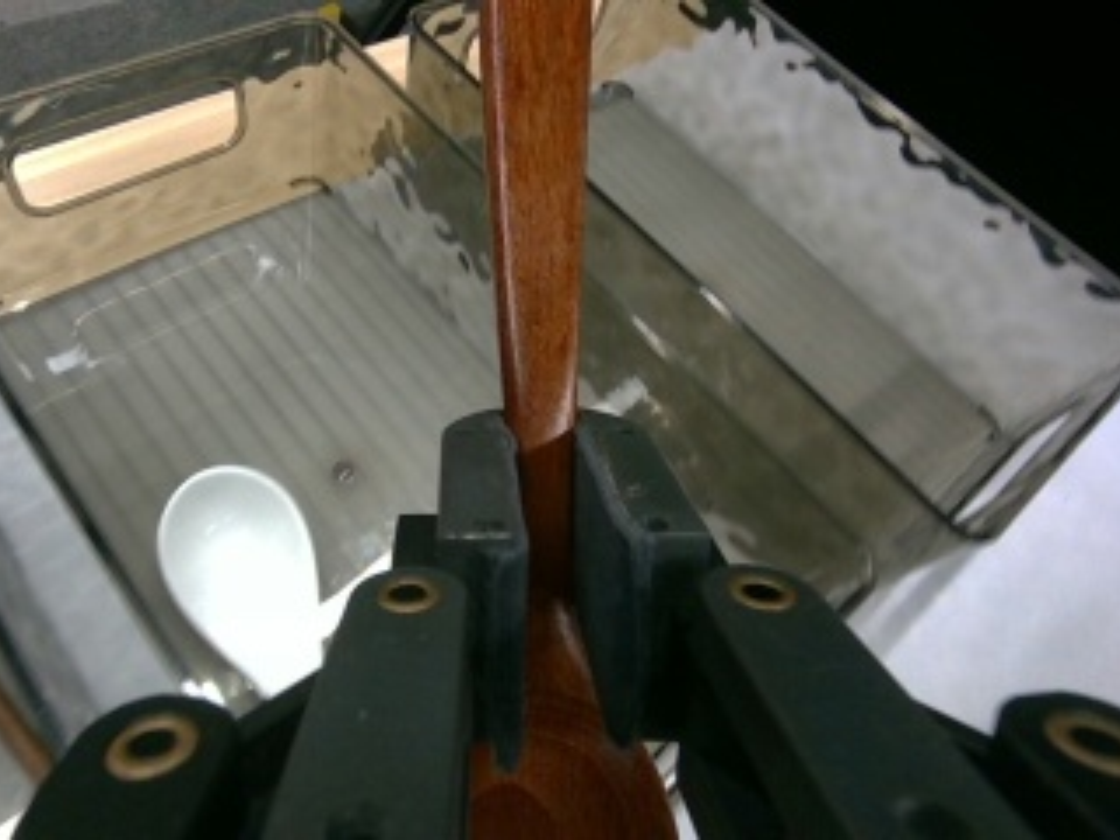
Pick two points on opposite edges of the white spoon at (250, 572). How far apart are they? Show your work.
True size ≈ 4.5 cm
Opposite edges: (207, 636), (296, 506)
Size in the image = √((296 − 207)² + (636 − 506)²) = 158 px
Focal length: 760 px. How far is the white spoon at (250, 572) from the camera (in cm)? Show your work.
Distance = focal length × true size ÷ size in the image = 760 × 4.5 ÷ 158 = 21.6 cm
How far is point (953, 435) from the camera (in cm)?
32.7
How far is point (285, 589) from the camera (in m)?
0.225
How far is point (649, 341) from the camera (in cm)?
24.6
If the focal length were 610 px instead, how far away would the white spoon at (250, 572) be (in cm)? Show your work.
Distance = focal length × true size ÷ size in the image = 610 × 4.5 ÷ 158 = 17.4 cm
